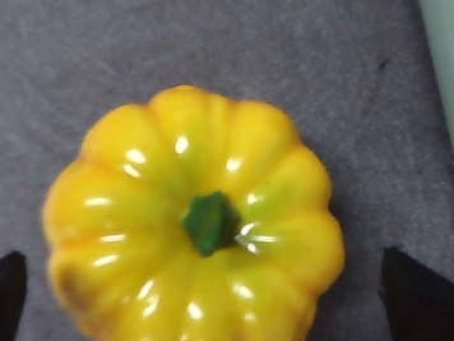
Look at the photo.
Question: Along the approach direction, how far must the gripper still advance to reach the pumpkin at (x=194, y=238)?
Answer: About 1.6 centimetres, forward only.

